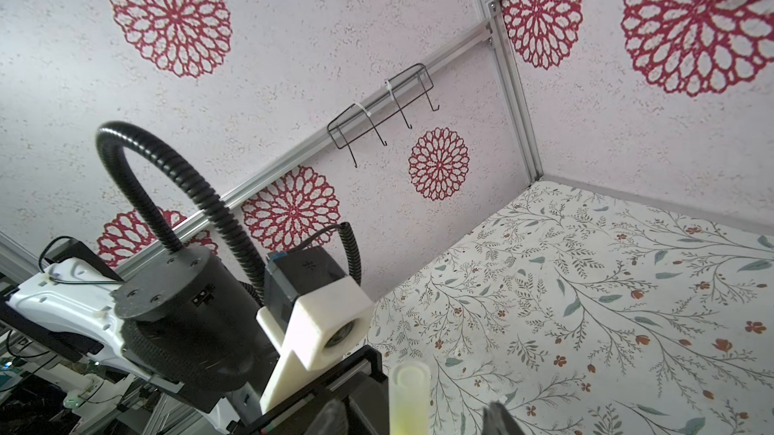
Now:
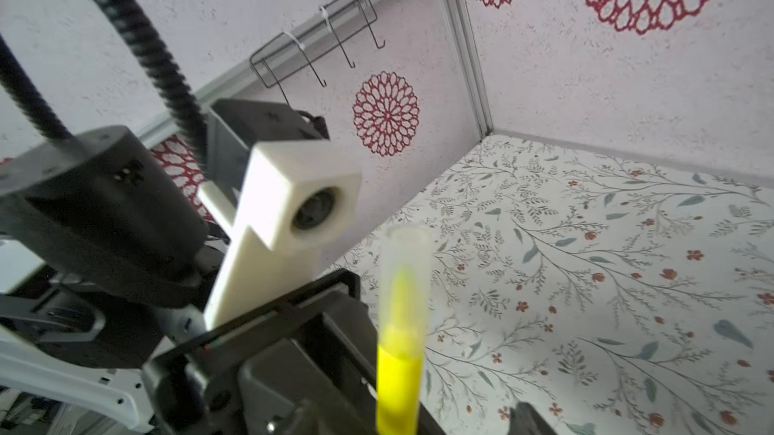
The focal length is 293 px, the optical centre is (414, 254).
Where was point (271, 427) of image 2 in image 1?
moved
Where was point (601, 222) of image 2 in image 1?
[650, 281]
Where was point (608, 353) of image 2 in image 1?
[648, 423]
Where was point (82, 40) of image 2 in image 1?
[211, 121]
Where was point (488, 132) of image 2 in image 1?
[537, 177]
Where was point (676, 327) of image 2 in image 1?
[727, 405]
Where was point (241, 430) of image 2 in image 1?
moved
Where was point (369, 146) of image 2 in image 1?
[422, 191]
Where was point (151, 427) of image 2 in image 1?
[231, 430]
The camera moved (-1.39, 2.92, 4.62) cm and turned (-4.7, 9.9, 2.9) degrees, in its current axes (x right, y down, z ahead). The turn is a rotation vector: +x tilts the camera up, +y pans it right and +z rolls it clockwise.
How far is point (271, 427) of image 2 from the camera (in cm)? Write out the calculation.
Same point in image 1: it moved, so can't triangulate
Depth ≈ 11.0 cm
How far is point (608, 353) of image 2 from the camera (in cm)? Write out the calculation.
Same point in image 1: (648, 423)
Lens distortion: small, but non-square pixels can throw off triangulation
Depth ≈ 33.4 cm
